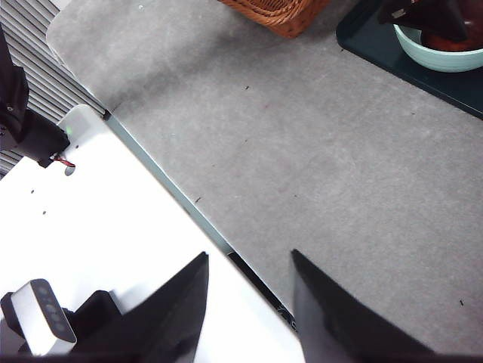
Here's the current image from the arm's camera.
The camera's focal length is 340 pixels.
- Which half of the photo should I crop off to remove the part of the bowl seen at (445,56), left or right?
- Right.
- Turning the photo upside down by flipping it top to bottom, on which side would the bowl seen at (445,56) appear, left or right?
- Right.
